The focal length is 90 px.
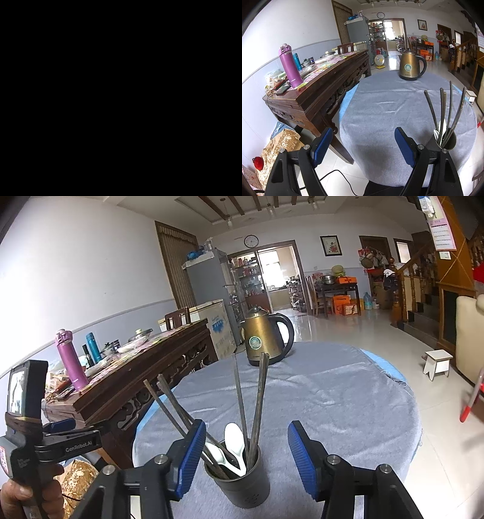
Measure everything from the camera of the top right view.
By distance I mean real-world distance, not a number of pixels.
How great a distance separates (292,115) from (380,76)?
2.244ft

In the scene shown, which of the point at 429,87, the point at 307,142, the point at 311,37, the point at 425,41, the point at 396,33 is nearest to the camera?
the point at 429,87

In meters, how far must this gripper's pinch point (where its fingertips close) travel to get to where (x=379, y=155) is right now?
0.201

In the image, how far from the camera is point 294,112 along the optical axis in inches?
13.01

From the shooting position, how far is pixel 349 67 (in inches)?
24.03

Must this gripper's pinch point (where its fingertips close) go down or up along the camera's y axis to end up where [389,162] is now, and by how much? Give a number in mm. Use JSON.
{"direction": "down", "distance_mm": 152}

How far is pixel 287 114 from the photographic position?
0.448 meters

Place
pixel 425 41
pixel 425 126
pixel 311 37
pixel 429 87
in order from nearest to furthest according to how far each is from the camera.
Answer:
1. pixel 425 126
2. pixel 429 87
3. pixel 311 37
4. pixel 425 41

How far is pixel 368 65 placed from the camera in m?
1.041

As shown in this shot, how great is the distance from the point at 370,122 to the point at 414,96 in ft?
0.945

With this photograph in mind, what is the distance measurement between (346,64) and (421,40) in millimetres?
4038

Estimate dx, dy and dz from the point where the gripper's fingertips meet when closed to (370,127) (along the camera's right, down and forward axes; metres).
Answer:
(0.032, 0.062, 0.235)

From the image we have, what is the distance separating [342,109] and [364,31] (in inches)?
115.99

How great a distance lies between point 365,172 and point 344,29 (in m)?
3.254

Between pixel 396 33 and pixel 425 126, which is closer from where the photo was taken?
pixel 425 126

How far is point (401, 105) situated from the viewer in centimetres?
42.8

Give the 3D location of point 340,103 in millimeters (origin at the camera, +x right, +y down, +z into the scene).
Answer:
(-133, -1, 540)

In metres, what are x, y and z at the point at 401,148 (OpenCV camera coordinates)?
(0.043, 0.051, 0.089)

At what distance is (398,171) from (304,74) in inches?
26.21

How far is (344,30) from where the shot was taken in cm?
218.4

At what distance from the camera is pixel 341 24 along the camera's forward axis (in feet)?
6.663

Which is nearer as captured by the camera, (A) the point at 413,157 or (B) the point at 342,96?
(A) the point at 413,157

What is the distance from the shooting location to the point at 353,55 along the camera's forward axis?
2.234ft

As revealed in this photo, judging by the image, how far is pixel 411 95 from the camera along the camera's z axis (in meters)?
0.472

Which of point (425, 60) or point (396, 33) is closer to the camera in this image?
point (425, 60)

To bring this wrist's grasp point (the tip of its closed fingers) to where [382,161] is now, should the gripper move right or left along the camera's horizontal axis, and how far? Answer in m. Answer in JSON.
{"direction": "right", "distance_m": 0.064}

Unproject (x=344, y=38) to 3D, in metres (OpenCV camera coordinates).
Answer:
(-0.555, -1.988, 2.286)
